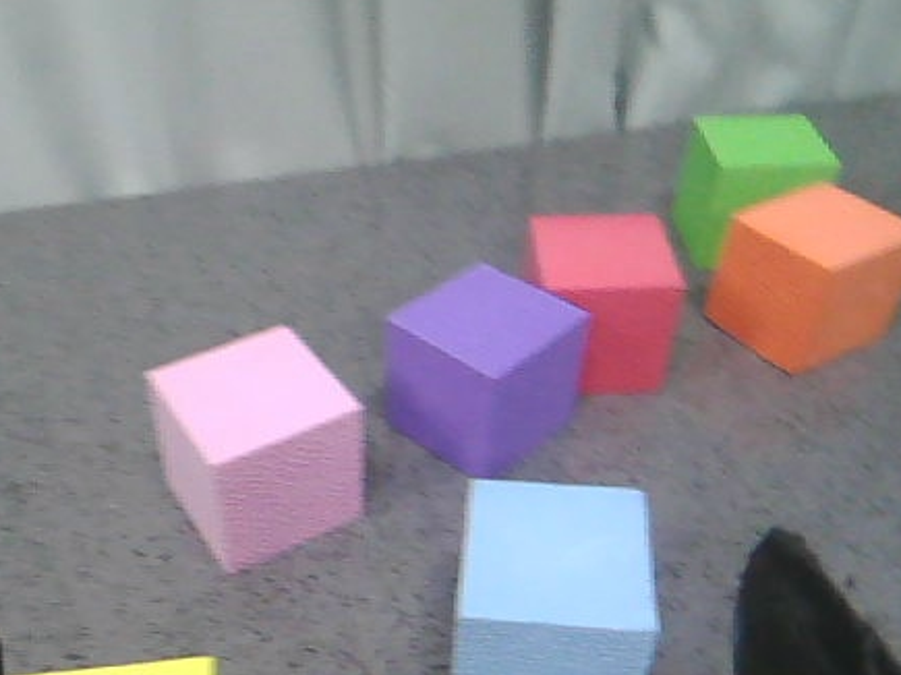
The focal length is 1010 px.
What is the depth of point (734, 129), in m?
0.543
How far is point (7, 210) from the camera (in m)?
0.615
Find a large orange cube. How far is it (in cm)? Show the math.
Pixel: (817, 266)
Edge pixels: (772, 362), (846, 193)
Span in the image = sqrt((846 - 772)^2 + (362 - 193)^2) = 184 px
Real span ≈ 8.7 cm
Depth = focal length * real span / span in the image = 1010 * 8.7 / 184 = 47.8 cm
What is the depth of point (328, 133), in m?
0.637
